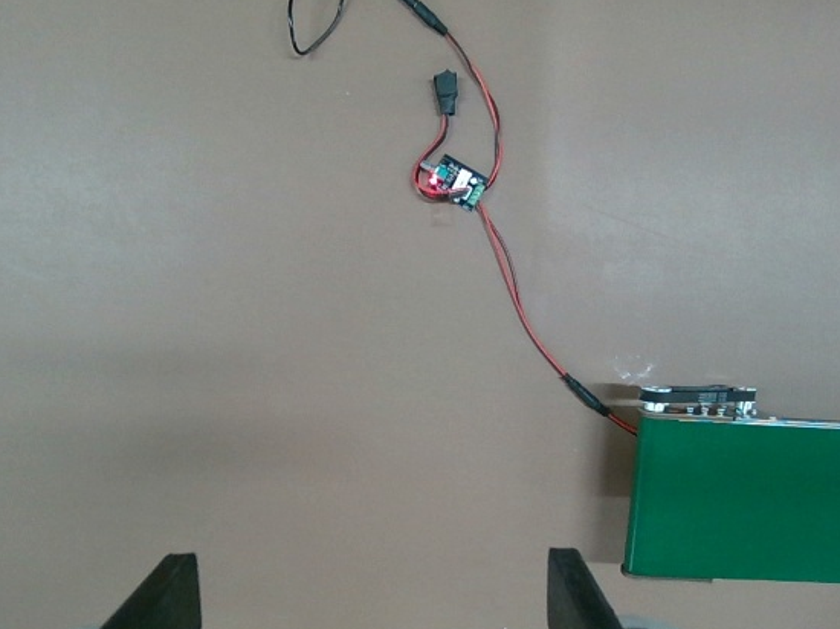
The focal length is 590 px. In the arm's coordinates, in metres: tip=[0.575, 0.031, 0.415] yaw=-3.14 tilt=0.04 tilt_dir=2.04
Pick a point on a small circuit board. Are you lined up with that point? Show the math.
Small circuit board: pixel (454, 182)
Going straight down, the gripper lands at: (396, 351)
Gap right in the image ≈ 0.057 m
Gap up in the image ≈ 0.161 m
Image right, in the arm's axes = (cos(yaw), sin(yaw)) = (cos(-3.14), sin(-3.14)) = (-1.000, -0.002)
Image up, in the arm's axes = (-sin(yaw), cos(yaw)) = (0.002, -1.000)
Move = gap right * image right + gap up * image up = 0.057 * (-1.000, -0.002) + 0.161 * (0.002, -1.000) = (-0.057, -0.161) m
New position = tip + move = (0.575, 0.031) + (-0.057, -0.161) = (0.518, -0.130) m
Length of the move = sqrt((-0.057)^2 + (-0.161)^2) = 0.171 m
Lined up (within 0.02 m)? 0.171 >= 0.02, so no
